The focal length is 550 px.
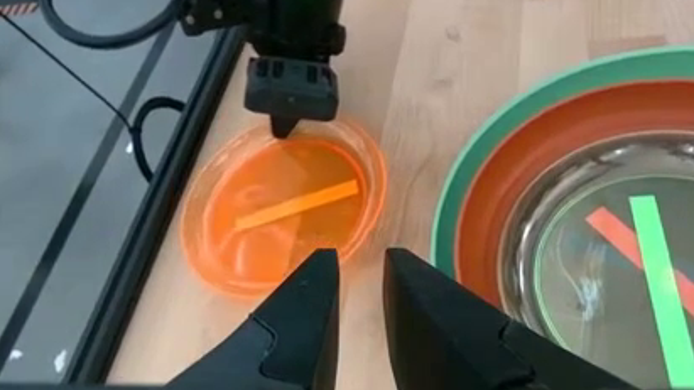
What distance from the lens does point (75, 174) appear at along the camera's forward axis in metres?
1.882

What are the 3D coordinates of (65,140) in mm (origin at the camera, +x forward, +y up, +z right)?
(2008, 206, -1075)

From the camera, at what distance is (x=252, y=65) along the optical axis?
323 mm

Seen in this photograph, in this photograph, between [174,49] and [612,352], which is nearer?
[612,352]

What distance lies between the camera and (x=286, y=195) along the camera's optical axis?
410 mm

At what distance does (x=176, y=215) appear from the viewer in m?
0.429

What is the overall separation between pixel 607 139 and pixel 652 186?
3.4 centimetres

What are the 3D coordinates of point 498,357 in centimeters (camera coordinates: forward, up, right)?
(6.5, -1.9, 1.8)

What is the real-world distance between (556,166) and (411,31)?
214mm

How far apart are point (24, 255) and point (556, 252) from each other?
6.083 ft

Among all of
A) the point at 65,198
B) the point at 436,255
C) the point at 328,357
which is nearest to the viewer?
the point at 328,357

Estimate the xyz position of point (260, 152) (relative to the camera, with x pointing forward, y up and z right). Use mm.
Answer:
(439, 34, -70)

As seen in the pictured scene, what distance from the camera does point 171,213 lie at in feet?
1.412

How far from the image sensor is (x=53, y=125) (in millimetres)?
2087

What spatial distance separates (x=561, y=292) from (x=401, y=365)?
211mm

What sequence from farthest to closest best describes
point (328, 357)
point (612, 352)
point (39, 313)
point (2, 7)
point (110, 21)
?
point (2, 7) > point (110, 21) > point (39, 313) > point (612, 352) > point (328, 357)

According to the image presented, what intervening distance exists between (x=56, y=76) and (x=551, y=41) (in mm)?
2373

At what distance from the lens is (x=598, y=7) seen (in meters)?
0.426

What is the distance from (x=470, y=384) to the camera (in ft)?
0.215

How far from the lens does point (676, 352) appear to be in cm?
25.5

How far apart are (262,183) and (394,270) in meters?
0.333

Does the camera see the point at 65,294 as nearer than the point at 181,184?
No

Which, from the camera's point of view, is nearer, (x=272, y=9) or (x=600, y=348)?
(x=600, y=348)
